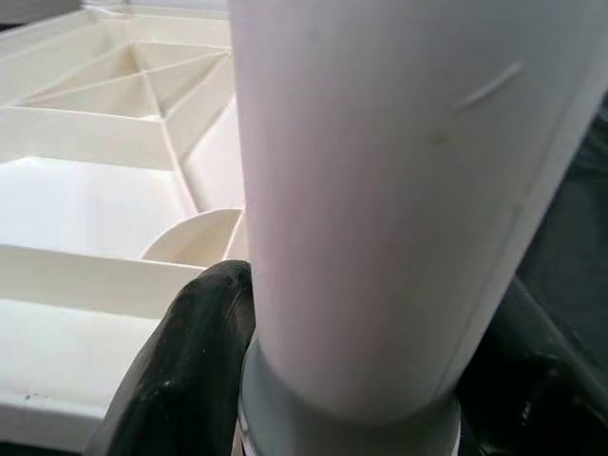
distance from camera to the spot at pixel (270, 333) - 2 inches
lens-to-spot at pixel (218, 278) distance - 3 inches
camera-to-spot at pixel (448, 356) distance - 2 inches
